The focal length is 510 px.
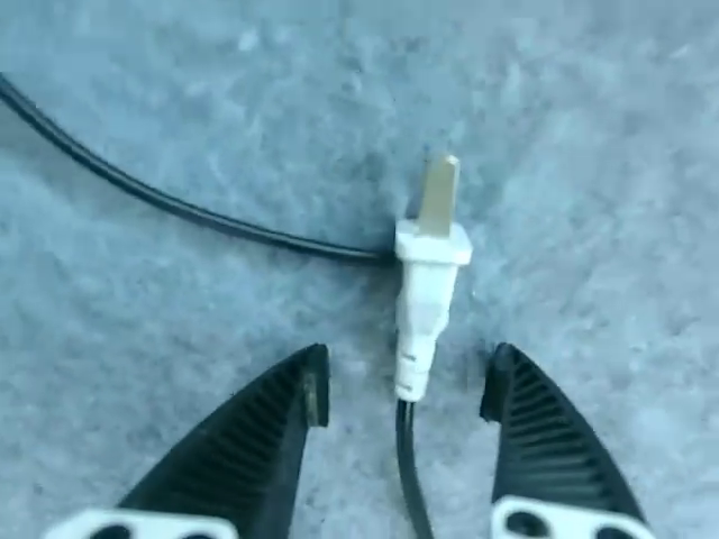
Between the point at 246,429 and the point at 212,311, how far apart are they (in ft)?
0.120

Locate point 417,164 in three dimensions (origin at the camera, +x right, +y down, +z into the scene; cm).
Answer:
(1.0, -2.4, 11.7)

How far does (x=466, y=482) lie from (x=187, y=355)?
0.082 meters

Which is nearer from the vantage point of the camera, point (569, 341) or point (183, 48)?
point (183, 48)

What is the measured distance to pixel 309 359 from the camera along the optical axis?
11.2 cm

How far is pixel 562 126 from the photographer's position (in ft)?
0.382

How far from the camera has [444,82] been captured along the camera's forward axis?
112 millimetres

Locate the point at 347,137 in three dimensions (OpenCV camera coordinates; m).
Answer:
(-0.005, -0.030, 0.114)

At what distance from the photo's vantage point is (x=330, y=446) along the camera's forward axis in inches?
5.28

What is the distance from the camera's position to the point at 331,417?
132 mm

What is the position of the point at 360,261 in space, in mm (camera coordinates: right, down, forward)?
(-3, -2, 119)

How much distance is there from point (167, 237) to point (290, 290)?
0.030m

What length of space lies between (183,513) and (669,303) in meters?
0.119

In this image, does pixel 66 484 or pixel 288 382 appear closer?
pixel 288 382

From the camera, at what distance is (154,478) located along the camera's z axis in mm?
84

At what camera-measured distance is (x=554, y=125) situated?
0.116 meters

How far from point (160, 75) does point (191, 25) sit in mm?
12

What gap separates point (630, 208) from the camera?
0.122m

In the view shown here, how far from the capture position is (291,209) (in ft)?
0.384

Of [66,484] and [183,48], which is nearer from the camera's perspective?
[183,48]

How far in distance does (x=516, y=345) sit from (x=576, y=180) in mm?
43
